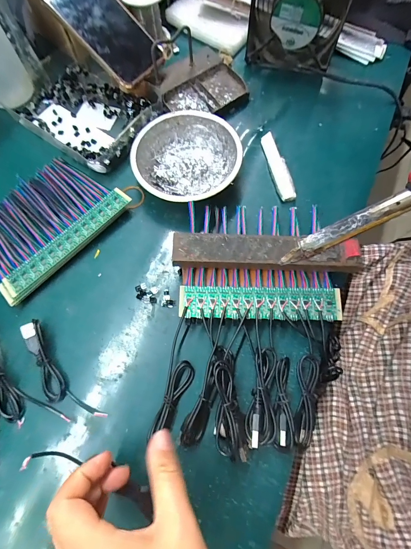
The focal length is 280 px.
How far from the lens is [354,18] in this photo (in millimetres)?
401

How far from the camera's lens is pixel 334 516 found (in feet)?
1.051

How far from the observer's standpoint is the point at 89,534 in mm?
166

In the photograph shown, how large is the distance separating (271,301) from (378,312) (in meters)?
0.174

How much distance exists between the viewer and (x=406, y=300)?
37.0 cm

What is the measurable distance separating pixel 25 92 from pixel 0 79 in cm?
3.2

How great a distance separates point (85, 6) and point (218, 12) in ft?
0.699

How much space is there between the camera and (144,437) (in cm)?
26.0

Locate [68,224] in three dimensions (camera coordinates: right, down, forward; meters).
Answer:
(-0.164, -0.059, 0.332)

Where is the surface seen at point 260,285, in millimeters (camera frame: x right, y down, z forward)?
(58, 11, 298)

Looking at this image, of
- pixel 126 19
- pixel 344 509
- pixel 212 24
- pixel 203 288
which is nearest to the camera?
pixel 203 288

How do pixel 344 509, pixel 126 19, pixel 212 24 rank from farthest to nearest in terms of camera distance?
pixel 212 24
pixel 126 19
pixel 344 509

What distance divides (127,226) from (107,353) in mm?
152

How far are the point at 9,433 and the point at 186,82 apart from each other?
0.475m

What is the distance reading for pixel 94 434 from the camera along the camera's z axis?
0.265 metres

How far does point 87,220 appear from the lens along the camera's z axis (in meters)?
0.330

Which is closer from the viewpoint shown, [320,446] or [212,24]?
[320,446]

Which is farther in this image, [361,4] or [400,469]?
[361,4]

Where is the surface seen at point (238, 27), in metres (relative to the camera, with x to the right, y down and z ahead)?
(0.051, -0.385, 0.442)

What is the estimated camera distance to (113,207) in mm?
332

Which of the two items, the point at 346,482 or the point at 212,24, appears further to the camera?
the point at 212,24

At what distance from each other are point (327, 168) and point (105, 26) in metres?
0.335

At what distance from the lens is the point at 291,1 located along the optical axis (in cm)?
34.5
